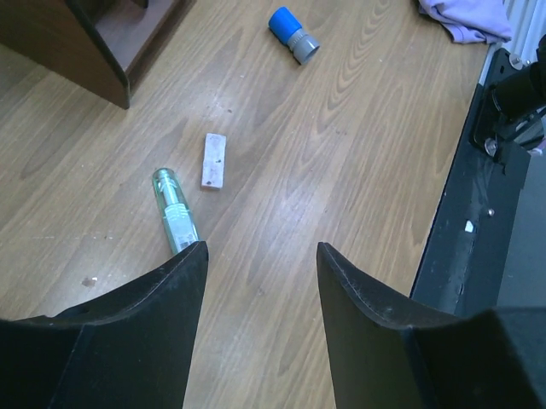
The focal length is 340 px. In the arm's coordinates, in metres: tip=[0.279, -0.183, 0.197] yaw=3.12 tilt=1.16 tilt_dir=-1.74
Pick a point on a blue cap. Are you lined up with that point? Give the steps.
Blue cap: pixel (283, 23)
Spot straight below the gripper: (206, 274)
Gap right in the picture ≈ 0.067 m
Gap up in the picture ≈ 0.279 m
Picture right, in the arm's axes = (cos(yaw), sin(yaw)) = (cos(3.12), sin(3.12)) = (-1.000, 0.022)
Picture up, in the arm's axes = (-sin(yaw), cos(yaw)) = (-0.022, -1.000)
Move = gap right × picture right + gap up × picture up = 0.067 × (-1.000, 0.022) + 0.279 × (-0.022, -1.000) = (-0.073, -0.278) m
New position = tip + move = (0.279, -0.183) + (-0.073, -0.278) = (0.206, -0.461) m
Distance to move = √((-0.073)² + (-0.278)²) = 0.287 m
Lined up (within 0.02 m)? 0.287 ≥ 0.02, so no
